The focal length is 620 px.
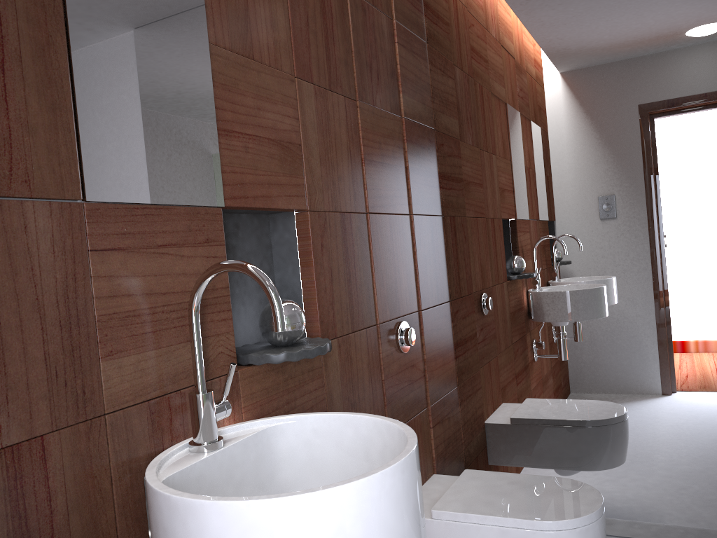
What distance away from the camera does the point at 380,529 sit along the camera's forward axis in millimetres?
815

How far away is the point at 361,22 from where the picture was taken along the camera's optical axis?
1.81 m

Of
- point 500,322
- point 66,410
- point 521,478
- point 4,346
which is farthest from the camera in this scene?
point 500,322

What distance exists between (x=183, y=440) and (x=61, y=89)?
590 millimetres

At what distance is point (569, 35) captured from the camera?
206 cm

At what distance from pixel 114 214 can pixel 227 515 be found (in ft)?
1.60

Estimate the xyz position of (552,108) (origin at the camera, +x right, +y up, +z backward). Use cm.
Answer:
(66, 54, -210)

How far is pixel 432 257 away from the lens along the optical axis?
2.17 meters

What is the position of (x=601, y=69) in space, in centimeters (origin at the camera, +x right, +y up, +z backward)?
(79, 65, -202)

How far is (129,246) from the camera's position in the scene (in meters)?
0.99

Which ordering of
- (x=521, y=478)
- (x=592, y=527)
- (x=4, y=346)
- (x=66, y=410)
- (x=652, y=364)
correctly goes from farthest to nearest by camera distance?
(x=652, y=364) > (x=521, y=478) > (x=592, y=527) > (x=66, y=410) > (x=4, y=346)

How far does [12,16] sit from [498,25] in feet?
5.62

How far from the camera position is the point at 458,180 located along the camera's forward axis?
2.26m

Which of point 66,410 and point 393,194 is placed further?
point 393,194

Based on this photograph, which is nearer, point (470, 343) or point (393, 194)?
point (393, 194)

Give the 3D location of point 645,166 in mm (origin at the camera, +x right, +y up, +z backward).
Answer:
(917, 327, -1981)

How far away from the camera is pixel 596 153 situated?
6.72 feet

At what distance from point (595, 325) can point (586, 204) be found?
404 mm

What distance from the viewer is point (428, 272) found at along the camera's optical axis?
2.13 meters

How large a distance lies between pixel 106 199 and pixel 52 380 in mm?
278

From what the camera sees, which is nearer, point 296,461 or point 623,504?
point 296,461

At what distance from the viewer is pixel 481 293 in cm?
225

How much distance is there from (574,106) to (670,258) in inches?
23.0
